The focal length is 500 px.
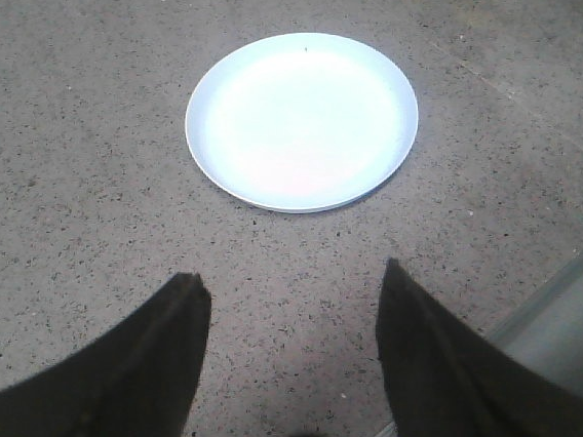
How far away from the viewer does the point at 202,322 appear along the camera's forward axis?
0.398 ft

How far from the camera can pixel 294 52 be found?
17.41 inches

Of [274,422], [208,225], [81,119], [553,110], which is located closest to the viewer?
[274,422]

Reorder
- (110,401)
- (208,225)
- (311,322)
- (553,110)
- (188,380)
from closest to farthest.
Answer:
(110,401)
(188,380)
(311,322)
(208,225)
(553,110)

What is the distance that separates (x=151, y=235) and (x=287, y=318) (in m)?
0.118

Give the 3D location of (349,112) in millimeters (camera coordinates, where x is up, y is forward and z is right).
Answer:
(87, 409, 48)

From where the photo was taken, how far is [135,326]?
0.092m

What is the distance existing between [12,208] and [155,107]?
137mm

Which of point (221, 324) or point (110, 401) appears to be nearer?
point (110, 401)

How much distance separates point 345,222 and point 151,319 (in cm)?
27.5

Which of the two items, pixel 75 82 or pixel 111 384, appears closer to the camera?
pixel 111 384

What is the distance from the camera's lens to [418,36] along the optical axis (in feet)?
1.500

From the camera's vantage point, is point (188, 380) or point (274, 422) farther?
point (274, 422)

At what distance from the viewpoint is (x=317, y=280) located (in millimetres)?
341

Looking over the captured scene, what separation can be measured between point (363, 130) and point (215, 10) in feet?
0.706

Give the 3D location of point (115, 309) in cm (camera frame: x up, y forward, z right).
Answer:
(-6.0, 34.0, -11.7)

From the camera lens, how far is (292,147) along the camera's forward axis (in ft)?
1.295

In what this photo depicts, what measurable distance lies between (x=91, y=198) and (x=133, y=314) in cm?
31.6

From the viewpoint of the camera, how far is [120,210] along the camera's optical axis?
37.9cm

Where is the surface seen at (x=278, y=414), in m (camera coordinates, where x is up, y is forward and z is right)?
(-0.114, 0.300, -0.007)

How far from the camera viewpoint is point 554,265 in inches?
13.22

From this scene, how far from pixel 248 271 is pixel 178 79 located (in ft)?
0.665

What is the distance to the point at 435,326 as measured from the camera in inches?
3.71
